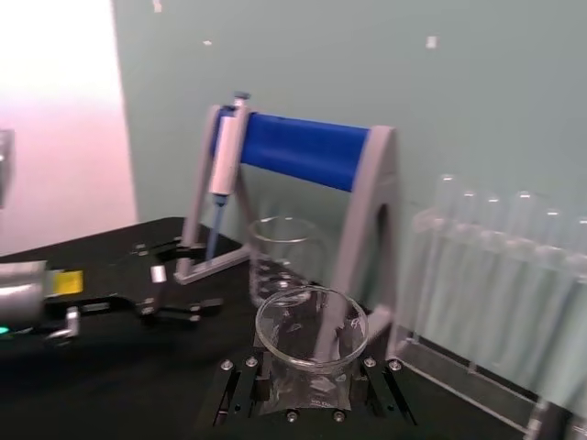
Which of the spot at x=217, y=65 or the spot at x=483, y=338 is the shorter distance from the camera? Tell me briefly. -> the spot at x=483, y=338
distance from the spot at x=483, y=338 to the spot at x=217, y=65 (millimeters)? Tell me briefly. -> Estimated: 597 mm.
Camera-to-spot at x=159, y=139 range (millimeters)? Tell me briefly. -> It's about 863 mm away.
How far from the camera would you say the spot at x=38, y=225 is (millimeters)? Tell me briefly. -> Approximately 907 mm.
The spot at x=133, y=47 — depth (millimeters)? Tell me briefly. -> 840 mm.
